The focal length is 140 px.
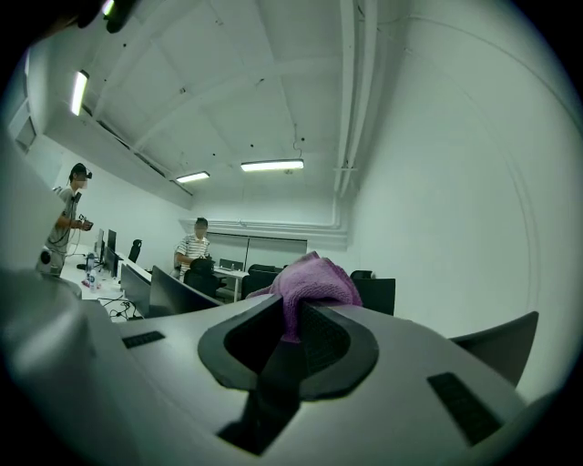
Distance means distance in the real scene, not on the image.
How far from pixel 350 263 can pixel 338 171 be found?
2.086 metres

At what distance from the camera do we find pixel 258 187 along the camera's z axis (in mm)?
3976

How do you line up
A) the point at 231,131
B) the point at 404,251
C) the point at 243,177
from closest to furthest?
the point at 404,251, the point at 231,131, the point at 243,177

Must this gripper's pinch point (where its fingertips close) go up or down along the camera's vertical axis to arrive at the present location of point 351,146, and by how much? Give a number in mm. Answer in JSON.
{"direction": "up", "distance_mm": 1246}

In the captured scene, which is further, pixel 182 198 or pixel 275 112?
pixel 182 198

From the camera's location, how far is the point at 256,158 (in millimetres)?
2976

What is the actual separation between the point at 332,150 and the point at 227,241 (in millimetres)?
3919

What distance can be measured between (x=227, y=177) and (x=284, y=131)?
7.630ft

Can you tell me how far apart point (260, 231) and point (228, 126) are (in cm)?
260.8

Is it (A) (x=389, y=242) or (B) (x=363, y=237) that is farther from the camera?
(B) (x=363, y=237)

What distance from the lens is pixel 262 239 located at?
3968mm

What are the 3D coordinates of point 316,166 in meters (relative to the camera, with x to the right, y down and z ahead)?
(0.584, -1.437, 2.943)

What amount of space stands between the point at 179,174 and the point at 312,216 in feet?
14.350

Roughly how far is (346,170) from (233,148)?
7.988ft

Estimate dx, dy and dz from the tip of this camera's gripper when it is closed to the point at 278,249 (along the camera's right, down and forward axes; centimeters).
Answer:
(-34.3, 52.3, 369.1)

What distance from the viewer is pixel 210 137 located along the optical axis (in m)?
2.388

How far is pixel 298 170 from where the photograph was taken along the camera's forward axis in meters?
3.185

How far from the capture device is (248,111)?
1837 millimetres

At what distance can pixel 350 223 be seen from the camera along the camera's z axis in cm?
320.4

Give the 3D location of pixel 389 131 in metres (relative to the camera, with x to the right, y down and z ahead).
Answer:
(1.084, -1.077, 1.133)

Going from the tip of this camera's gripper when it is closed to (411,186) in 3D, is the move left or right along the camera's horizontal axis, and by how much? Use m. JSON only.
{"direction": "right", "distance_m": 0.998}

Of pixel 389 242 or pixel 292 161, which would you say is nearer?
pixel 389 242

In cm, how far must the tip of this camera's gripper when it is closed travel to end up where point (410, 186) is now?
134.8

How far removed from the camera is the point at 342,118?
1275mm

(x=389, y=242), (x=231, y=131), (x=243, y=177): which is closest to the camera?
(x=389, y=242)

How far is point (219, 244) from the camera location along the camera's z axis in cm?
428.9

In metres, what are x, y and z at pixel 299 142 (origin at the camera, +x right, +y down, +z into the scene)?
(0.163, -1.682, 2.408)
